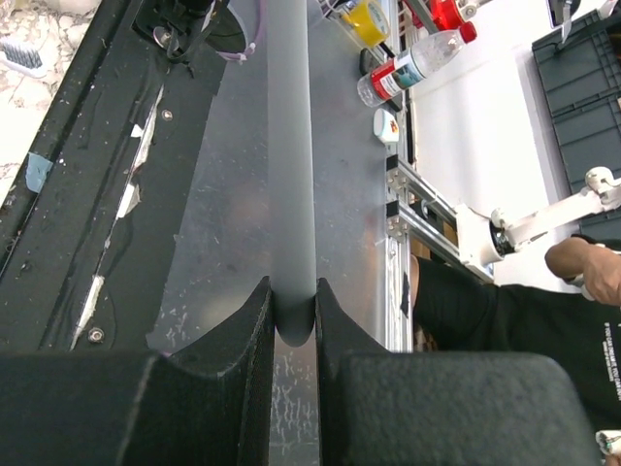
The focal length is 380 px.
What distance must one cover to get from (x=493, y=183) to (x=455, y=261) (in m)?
1.543

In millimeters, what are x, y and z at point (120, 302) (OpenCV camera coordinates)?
(-171, 57, 335)

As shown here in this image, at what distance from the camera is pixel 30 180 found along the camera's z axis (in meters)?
0.311

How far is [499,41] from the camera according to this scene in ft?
8.112

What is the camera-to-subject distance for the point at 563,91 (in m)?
2.055

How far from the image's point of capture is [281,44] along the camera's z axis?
129 mm

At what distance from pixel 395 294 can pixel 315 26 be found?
517 millimetres

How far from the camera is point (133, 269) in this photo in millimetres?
350

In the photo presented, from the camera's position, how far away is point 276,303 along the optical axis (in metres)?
0.128

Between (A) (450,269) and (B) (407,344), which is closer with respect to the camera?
(B) (407,344)

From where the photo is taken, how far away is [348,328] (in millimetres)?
93

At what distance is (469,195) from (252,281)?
2.091 meters

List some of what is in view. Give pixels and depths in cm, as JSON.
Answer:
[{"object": "grey toothbrush", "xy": [292, 175], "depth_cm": 12.3}]

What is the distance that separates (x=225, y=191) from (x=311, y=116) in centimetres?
24.4

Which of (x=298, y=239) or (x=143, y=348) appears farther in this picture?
(x=143, y=348)

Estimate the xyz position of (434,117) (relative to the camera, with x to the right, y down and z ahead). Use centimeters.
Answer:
(83.9, -83.4, 263.7)

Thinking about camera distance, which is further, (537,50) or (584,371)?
(537,50)

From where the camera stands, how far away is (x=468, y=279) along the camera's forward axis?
2.858 ft
